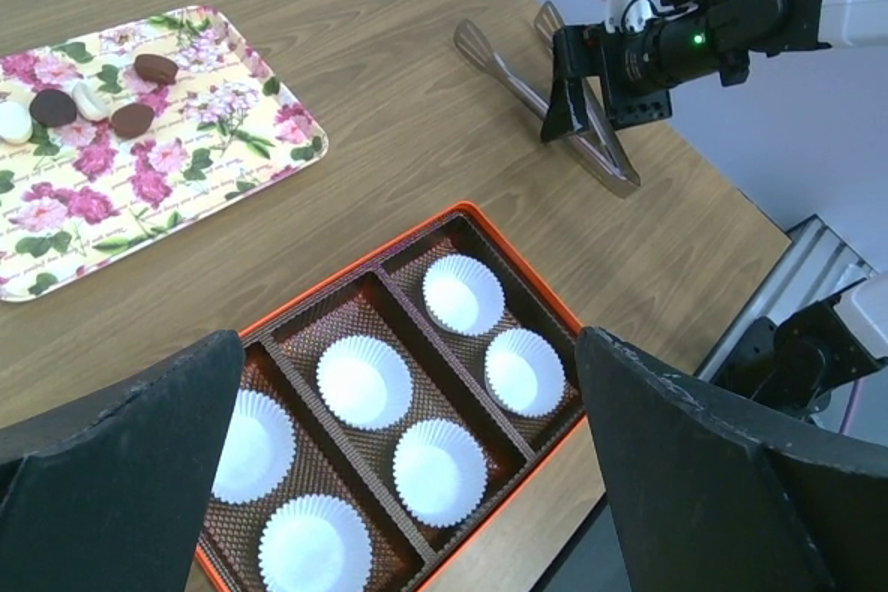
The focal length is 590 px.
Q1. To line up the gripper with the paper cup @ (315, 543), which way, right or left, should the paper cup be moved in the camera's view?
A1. right

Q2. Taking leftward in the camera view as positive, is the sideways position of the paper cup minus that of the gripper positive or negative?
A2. positive

